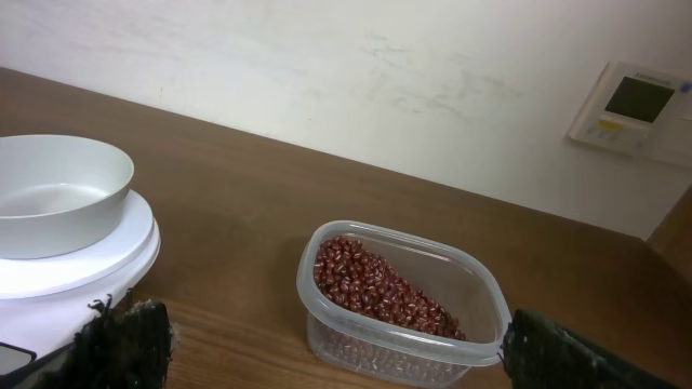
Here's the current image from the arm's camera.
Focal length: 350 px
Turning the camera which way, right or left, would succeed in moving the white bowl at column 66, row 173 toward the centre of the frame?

Left.

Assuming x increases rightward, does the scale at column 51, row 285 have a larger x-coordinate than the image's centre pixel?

No.

